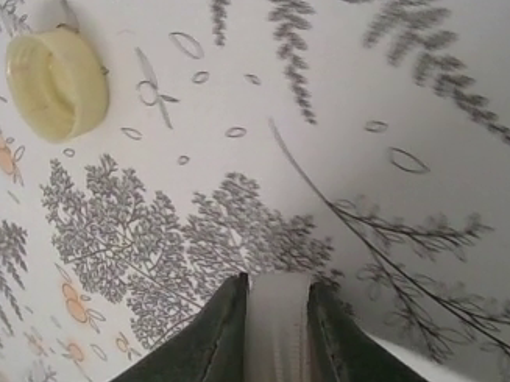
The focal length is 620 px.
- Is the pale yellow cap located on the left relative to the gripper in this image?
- yes
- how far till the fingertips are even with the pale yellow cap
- around 6.0 centimetres
